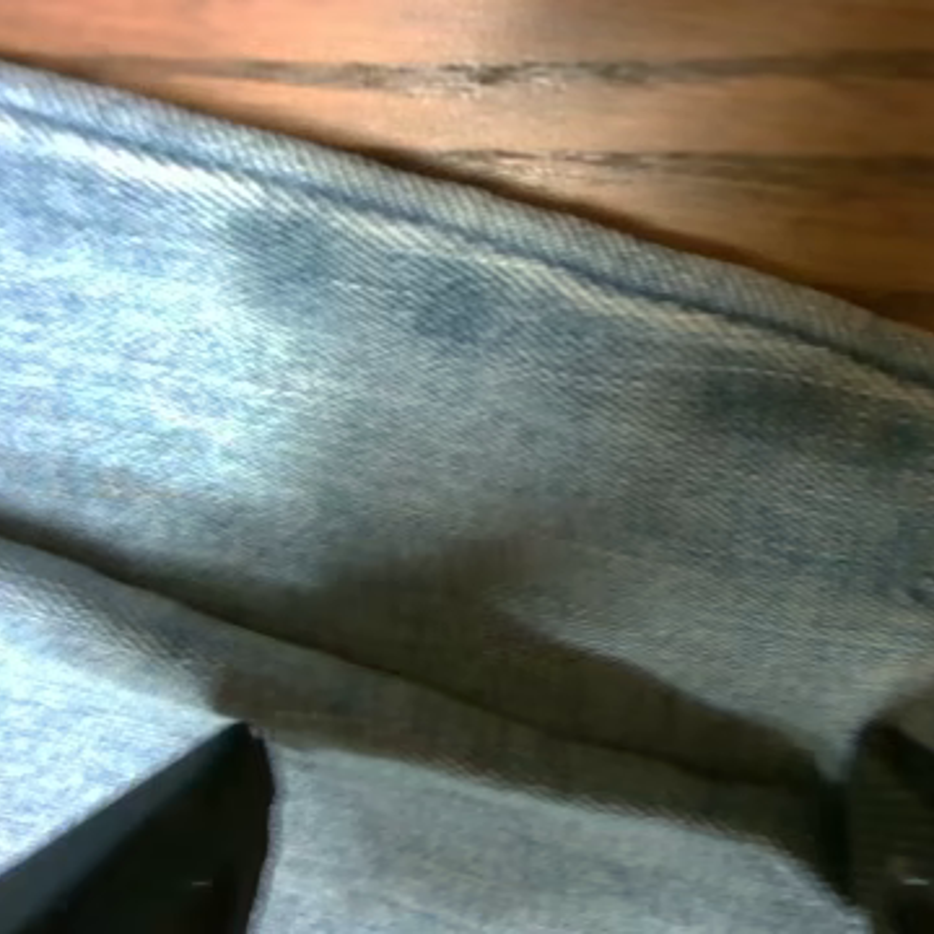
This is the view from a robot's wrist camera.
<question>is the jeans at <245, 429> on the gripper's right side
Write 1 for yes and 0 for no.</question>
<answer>0</answer>
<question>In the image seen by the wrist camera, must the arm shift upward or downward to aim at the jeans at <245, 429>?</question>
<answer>up</answer>
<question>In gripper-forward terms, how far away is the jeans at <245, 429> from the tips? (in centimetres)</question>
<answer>around 1.1 cm</answer>
